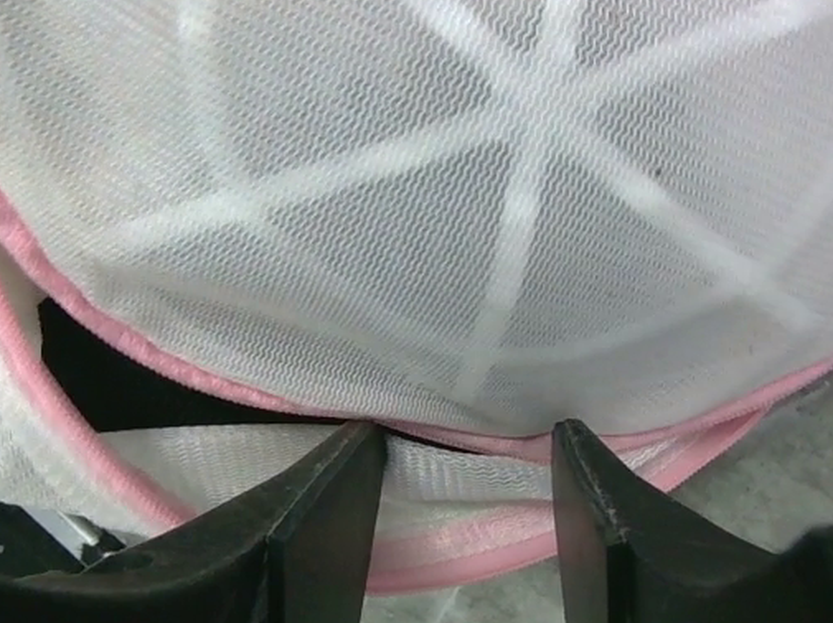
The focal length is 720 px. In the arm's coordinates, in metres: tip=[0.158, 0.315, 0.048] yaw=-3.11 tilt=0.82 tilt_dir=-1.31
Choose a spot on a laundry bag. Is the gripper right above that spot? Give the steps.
Laundry bag: at (461, 198)
Spot straight below the gripper: (468, 434)
Offset right in the picture ≈ 0.012 m
Offset up in the picture ≈ 0.043 m
Picture right, in the arm's axes = (cos(yaw), sin(yaw)) = (cos(-3.11), sin(-3.11)) = (-1.000, -0.032)
Picture up, in the arm's axes = (-sin(yaw), cos(yaw)) = (0.032, -1.000)
Move = offset right * picture right + offset up * picture up = 0.012 * (-1.000, -0.032) + 0.043 * (0.032, -1.000) = (-0.011, -0.043) m
Target = tip + move = (0.158, 0.315) + (-0.011, -0.043) = (0.147, 0.272) m
Length of the move = sqrt((-0.011)^2 + (-0.043)^2) = 0.044 m
Lined up (within 0.02 m)? 0.044 >= 0.02, so no
